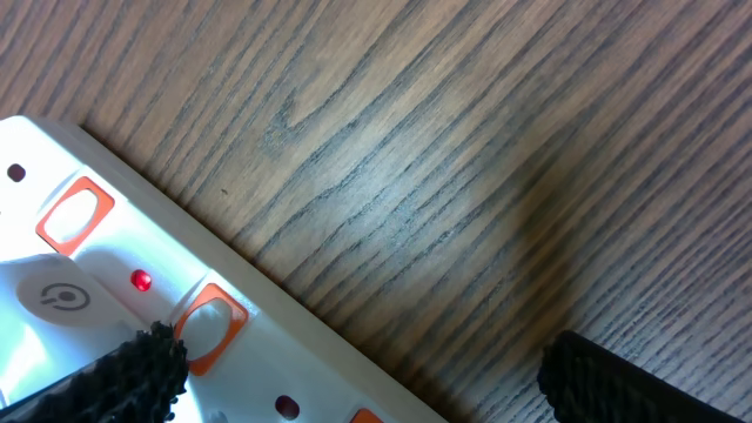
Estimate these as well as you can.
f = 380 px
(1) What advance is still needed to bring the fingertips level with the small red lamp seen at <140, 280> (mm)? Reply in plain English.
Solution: About 17 millimeters along the axis.
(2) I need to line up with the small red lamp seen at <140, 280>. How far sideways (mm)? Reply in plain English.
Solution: Just about 66 millimeters left.
